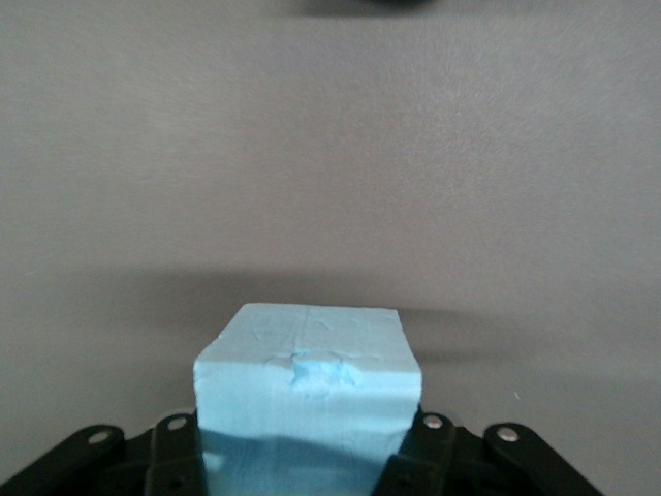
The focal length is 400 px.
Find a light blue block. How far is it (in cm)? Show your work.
Position in the image: (308, 392)
Endpoints: (197, 399), (419, 399)
Size in the image = 419 − 197 = 222 px
Physical size ≈ 5.7 cm
Depth = focal length × physical size / size in the image = 400 × 5.7 / 222 = 10.3 cm
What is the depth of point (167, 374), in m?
0.230
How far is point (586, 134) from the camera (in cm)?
19.7
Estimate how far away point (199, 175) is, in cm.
21.5
